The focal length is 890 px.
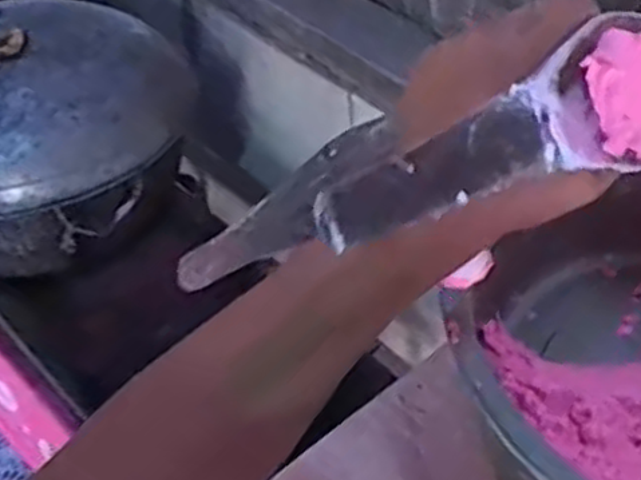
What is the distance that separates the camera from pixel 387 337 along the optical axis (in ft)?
2.353

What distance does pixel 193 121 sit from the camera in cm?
148.1

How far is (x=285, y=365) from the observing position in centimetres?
39.6

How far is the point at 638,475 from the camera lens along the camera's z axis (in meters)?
0.602

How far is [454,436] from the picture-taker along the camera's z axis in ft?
2.294

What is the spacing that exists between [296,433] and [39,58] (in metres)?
1.001

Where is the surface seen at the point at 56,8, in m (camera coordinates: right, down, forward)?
(-0.366, -0.334, 1.353)

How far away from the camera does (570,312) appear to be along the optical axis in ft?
2.552

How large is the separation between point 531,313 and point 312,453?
22.5 centimetres

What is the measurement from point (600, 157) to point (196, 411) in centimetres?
20.5

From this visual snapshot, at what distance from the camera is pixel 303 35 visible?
1.372m

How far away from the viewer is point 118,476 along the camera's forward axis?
0.408 m

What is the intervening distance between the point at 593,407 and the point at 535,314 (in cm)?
15.6

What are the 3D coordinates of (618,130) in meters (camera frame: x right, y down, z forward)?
(0.115, -0.042, 0.326)

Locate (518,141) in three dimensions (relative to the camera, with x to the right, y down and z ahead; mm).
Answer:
(70, -35, 306)

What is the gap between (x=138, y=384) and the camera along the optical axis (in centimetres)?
41.8
